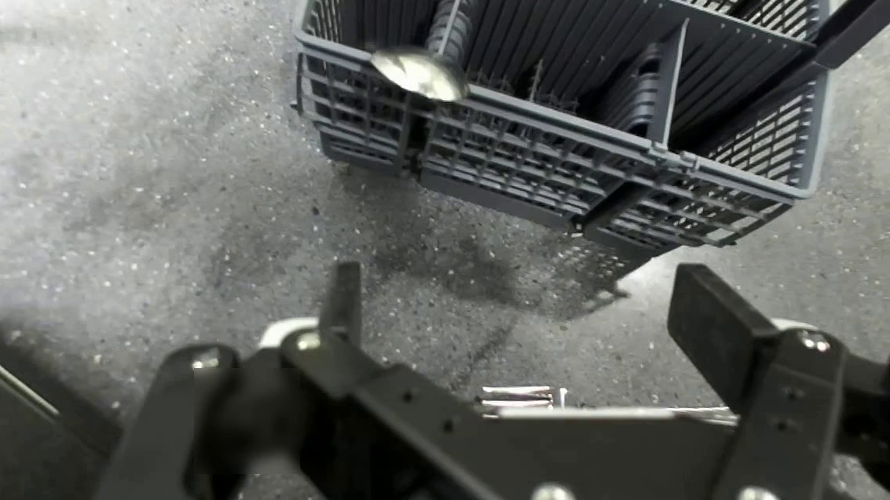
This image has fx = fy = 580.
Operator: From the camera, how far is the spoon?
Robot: 200 millimeters.
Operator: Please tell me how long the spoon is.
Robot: 36 millimeters.
